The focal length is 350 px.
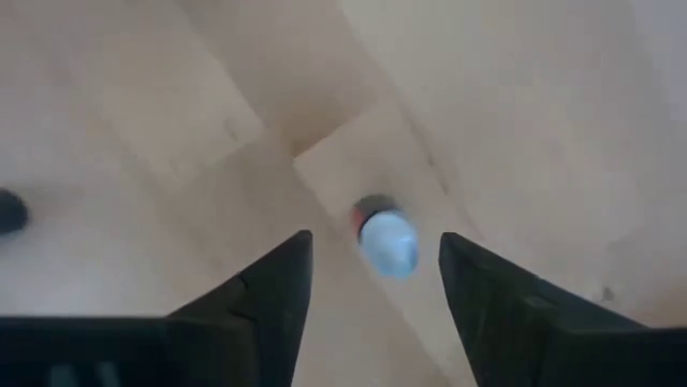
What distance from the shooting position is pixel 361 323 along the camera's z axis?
0.139 metres

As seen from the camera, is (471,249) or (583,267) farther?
(583,267)

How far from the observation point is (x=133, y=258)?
128mm

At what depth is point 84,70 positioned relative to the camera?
4.59 inches

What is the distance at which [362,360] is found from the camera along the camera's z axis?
0.141m

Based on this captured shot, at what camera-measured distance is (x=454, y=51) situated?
0.408 ft

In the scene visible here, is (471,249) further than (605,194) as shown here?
No

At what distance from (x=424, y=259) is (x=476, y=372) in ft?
0.188

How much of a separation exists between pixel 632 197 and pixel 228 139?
0.159 m

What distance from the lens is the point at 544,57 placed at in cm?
12.7

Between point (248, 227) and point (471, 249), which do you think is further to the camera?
point (248, 227)

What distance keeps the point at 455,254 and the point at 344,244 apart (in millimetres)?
53

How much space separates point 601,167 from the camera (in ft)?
0.443

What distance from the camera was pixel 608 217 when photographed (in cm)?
13.9

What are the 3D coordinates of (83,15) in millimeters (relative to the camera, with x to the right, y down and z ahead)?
(-86, -59, 114)

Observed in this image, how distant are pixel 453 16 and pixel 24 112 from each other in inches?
5.96

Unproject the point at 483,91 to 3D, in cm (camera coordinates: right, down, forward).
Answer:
(5.1, -3.7, 12.7)

